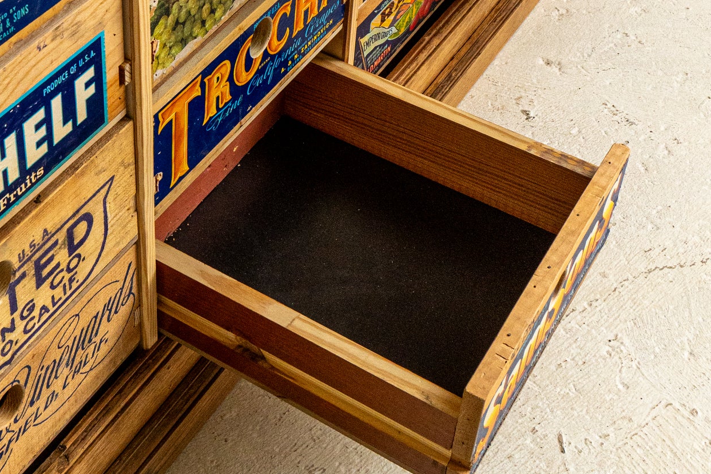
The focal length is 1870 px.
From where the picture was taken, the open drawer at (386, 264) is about 162.2 cm away.
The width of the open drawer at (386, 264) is 37.5 cm.
